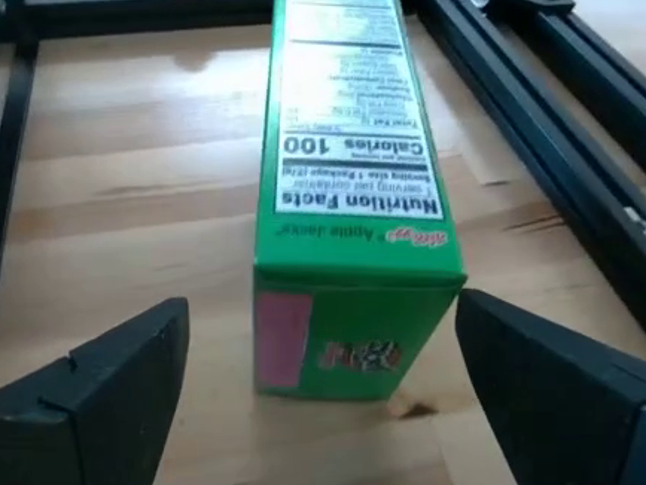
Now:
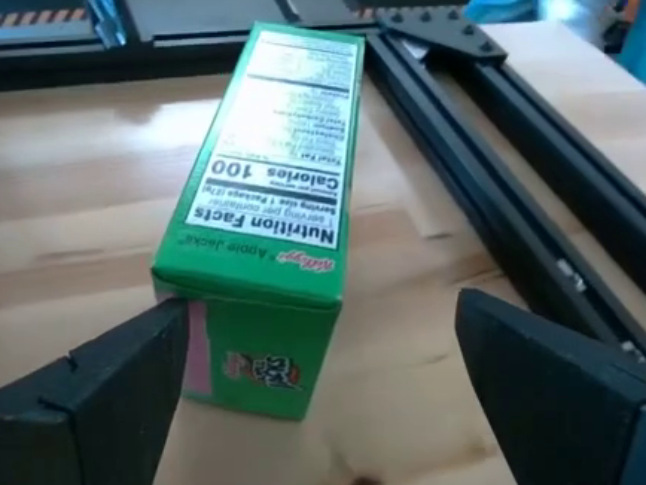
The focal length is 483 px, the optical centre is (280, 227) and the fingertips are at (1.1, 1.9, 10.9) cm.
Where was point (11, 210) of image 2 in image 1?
[76, 147]
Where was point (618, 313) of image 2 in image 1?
out of view
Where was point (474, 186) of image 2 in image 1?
[538, 137]
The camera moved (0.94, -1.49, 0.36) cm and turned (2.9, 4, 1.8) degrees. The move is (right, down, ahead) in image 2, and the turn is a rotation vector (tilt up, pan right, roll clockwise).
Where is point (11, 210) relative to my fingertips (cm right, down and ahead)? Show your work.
In image 1: (76, 147)
Lens distortion: small
Without the rotation = (76, 147) rotated by (-2.9, -4, -1.8) degrees = (34, 177)
Parallax in y = 177 - 210 = -33 px
Pixels from centre = 177 - 227 = -50 px
Depth = (focal length · move down - pixels from centre · move ahead) / parallax = (483 · (-1.49) - (-50) · 0.36) / (-33) = (-719.67 - (-18)) / (-33) = -701.67 / (-33) = 21.3 cm
Right of the camera = (x - centre x) · depth / focal length = (11 - 280) · 21.3 / 483 = -11.9 cm
Down from the camera = (y - centre y) · depth / focal length = (210 - 227) · 21.3 / 483 = -0.7 cm
From the fingertips = (right, down, depth) - fingertips = (-11.9, -0.7, 21.3) - (1.1, 1.9, 10.9) = (-13.0, -2.6, 10.4) cm
Would closing now pinch that exact spot? no
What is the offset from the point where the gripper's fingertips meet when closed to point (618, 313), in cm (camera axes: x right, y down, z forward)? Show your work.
In image 1: out of view, so can't triangulate
Depth ≈ 16.9 cm
Right of the camera ≈ 12.0 cm
Down from the camera ≈ 3.0 cm
From the fingertips = (right, down, depth) - fingertips = (12.0, 3.0, 16.9) - (1.1, 1.9, 10.9) = (10.9, 1.1, 6.0) cm
Would closing now pinch that exact spot? no
